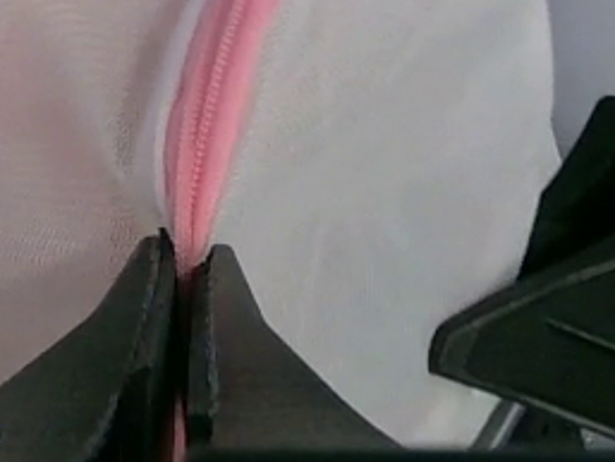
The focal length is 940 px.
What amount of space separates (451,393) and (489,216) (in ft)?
0.157

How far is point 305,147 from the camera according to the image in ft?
0.661

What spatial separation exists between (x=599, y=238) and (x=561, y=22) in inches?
19.75

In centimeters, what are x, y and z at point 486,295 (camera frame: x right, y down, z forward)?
(4.8, 1.7, 25.9)

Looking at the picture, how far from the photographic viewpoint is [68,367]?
0.092m

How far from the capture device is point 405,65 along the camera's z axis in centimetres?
21.6

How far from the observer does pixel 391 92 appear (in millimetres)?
217

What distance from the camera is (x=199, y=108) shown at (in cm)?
14.4

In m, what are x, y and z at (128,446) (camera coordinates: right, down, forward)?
(-0.014, 0.016, 0.073)

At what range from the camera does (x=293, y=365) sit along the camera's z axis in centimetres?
9.5

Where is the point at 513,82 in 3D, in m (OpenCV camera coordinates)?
(0.053, -0.039, 0.244)

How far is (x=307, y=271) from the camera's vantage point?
0.211 metres

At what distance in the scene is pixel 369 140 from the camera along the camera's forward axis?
0.711 feet

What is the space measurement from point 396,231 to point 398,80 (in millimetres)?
38

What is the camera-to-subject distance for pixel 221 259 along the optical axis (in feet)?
0.436
